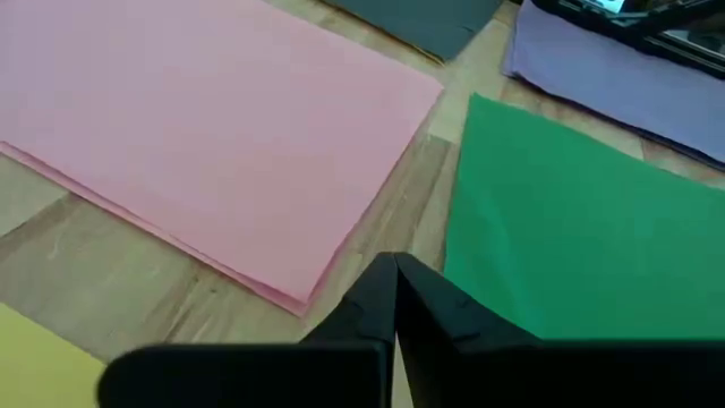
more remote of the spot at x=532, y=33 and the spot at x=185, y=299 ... the spot at x=532, y=33
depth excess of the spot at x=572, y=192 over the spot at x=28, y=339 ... 13 cm
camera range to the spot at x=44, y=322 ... 13 cm
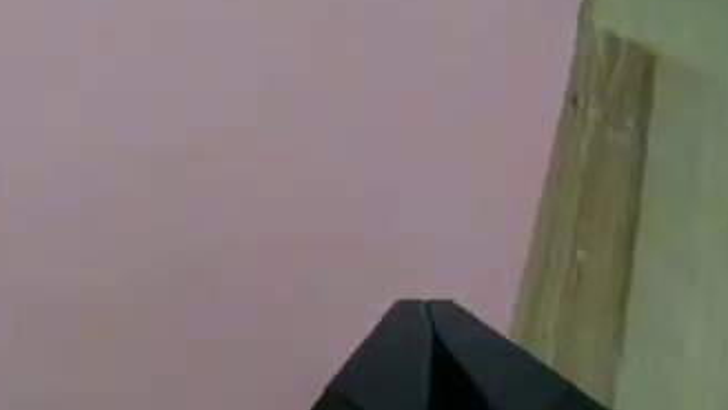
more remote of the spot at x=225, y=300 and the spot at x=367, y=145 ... the spot at x=367, y=145
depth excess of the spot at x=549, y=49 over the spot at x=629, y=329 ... 3 cm
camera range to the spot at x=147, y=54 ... 16 cm
